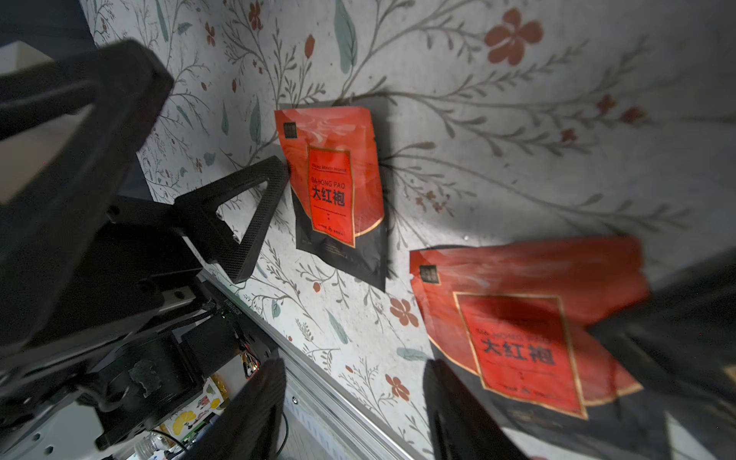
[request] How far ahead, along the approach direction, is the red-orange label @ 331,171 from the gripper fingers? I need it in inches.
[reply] 2.9
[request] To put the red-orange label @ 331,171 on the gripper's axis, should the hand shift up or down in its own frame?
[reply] up
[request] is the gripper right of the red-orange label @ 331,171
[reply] Yes
